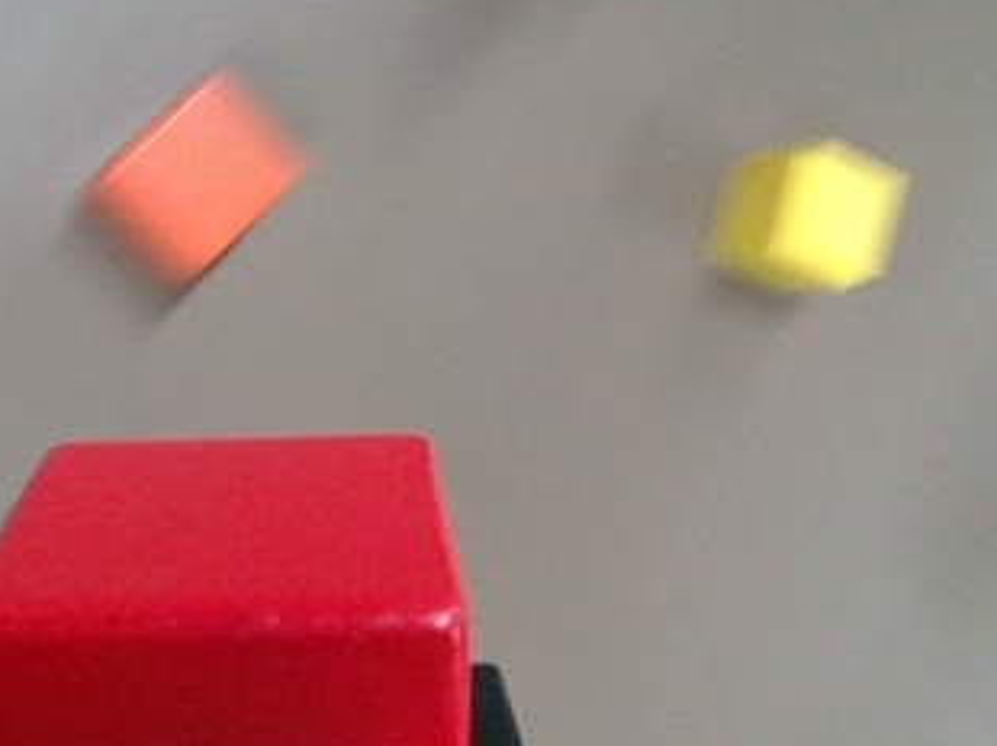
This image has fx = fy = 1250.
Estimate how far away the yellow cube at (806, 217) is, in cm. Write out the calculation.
True span ≈ 6.9 cm
Endpoints: (787, 292), (827, 143)
Span in pixels = √((827 − 787)² + (292 − 143)²) = 154 px
Distance = focal length × true span ÷ span in pixels = 1250 × 6.9 ÷ 154 = 56.0 cm
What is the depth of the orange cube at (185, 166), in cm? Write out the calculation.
True span ≈ 4.9 cm
Endpoints: (148, 129), (246, 227)
Span in pixels = √((246 − 148)² + (227 − 129)²) = 139 px
Distance = focal length × true span ÷ span in pixels = 1250 × 4.9 ÷ 139 = 44.1 cm
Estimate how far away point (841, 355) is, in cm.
60.5
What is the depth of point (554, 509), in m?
0.55
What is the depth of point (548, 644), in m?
0.54
